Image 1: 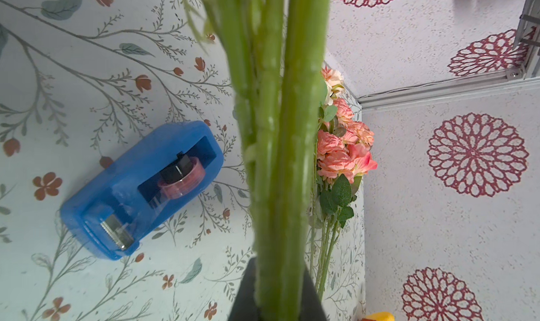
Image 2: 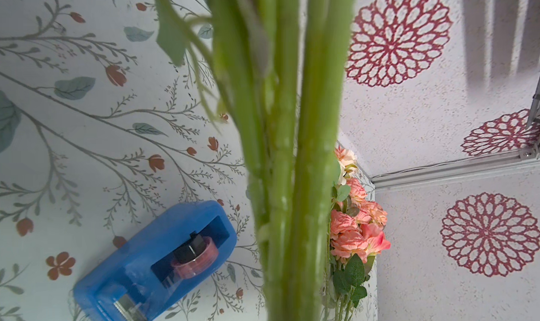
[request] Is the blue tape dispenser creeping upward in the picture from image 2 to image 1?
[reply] yes
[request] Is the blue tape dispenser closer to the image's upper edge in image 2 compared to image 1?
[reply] no
